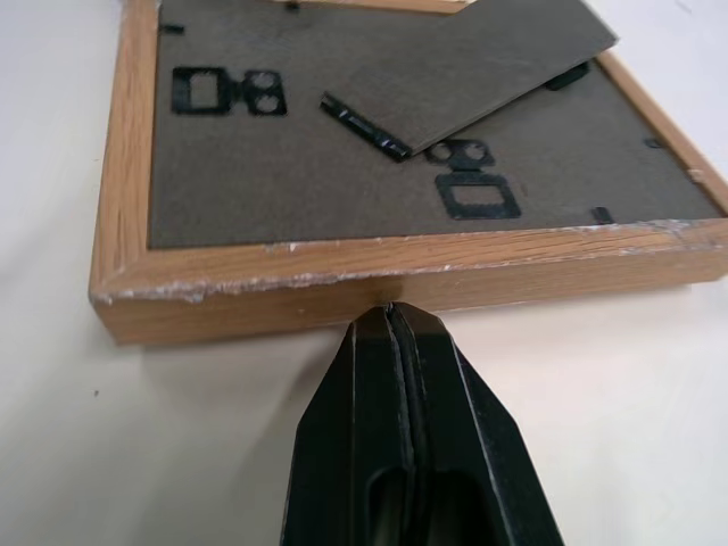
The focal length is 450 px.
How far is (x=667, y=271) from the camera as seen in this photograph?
0.124m

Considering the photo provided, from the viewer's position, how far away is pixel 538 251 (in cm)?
10.4

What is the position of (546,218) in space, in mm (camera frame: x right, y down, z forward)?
(48, -14, 115)

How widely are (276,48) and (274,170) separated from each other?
51 mm

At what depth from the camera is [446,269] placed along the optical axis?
9.5 centimetres

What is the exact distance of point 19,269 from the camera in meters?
0.106

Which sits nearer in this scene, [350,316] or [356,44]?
[350,316]

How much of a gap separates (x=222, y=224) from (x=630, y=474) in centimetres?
11.3

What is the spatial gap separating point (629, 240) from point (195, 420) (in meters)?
0.114

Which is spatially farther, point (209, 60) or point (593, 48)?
point (593, 48)

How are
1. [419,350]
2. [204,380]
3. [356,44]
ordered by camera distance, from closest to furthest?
[419,350], [204,380], [356,44]

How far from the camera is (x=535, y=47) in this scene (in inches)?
6.00

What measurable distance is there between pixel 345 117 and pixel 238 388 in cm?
7.4

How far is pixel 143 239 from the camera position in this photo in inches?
3.30

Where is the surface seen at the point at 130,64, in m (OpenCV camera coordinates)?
(-0.058, -0.053, 0.113)

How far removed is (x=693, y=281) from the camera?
13.3cm

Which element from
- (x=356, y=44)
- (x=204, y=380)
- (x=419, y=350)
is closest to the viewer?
(x=419, y=350)

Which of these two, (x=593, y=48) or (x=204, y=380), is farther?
(x=593, y=48)

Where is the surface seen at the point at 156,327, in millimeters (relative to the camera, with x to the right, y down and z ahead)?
(-38, 10, 85)

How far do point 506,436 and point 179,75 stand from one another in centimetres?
11.3

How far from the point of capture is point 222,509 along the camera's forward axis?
89 millimetres

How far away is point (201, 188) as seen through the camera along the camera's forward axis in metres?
0.095
